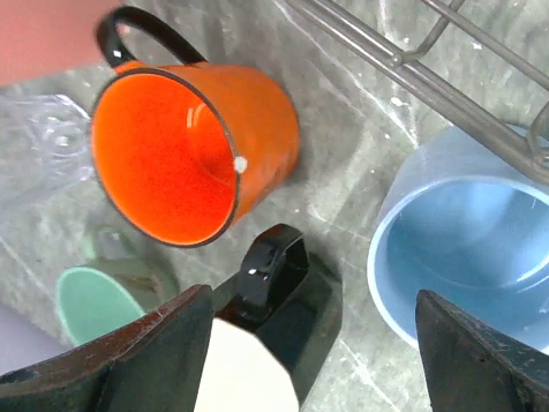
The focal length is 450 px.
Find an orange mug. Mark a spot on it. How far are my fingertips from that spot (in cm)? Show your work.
Where the fingertips would meet: at (320, 296), depth ≈ 14.9 cm
Orange mug: at (196, 139), depth ≈ 29.1 cm
Ahead = object depth - fingertip depth = 29.1 - 14.9 = 14.2 cm
Right of the fingertips ≈ -7.9 cm
Down from the fingertips ≈ -8.4 cm
Total distance = √(ahead² + right² + down²) = √(14.2² + (-7.9)² + (-8.4)²) = 18.3 cm
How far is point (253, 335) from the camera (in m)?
0.209
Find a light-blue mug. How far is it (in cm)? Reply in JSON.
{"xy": [501, 242], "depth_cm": 25.5}
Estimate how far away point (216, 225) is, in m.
0.237
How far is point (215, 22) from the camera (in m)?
0.271
